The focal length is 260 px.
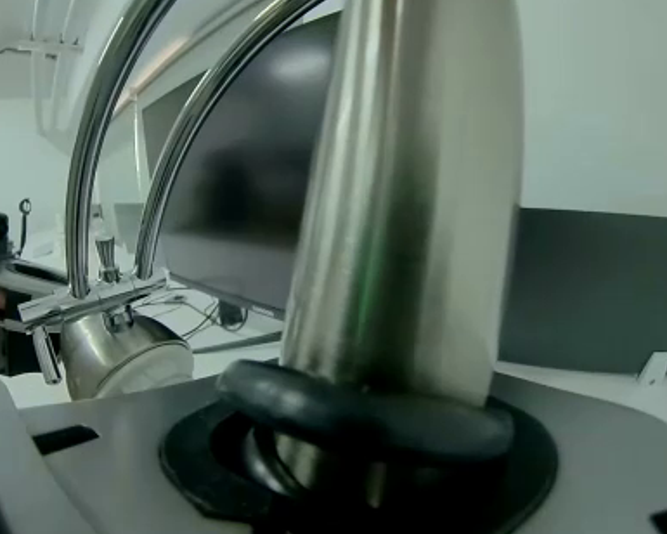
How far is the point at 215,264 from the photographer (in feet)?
1.362

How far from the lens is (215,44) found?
81.7cm

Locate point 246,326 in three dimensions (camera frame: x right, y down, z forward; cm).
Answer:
(-17.6, 12.4, 53.0)

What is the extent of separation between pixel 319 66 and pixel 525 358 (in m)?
0.464

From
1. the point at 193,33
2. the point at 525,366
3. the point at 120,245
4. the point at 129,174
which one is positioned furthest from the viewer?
the point at 129,174

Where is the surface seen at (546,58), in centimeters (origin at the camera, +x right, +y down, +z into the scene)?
(29.2, -27.9, 21.9)

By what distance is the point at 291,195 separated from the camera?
28.2 cm

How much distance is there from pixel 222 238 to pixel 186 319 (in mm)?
304

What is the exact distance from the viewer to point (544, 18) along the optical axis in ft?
0.639

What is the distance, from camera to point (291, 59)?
217 mm

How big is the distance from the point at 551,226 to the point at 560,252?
3.6cm

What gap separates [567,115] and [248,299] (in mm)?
534

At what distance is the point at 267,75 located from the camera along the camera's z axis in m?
0.239

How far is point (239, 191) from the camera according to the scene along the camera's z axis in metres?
0.325

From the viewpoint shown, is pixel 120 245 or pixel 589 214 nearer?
pixel 589 214

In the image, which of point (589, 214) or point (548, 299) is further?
point (548, 299)

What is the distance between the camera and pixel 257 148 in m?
0.284

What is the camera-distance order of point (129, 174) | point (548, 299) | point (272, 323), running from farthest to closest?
point (129, 174) → point (272, 323) → point (548, 299)

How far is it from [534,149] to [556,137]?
0.120 feet

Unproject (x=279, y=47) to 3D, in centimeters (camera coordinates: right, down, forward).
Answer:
(-6.3, -22.9, 21.8)

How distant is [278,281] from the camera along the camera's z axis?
348 mm

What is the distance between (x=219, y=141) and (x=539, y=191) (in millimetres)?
449

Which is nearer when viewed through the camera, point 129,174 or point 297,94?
point 297,94
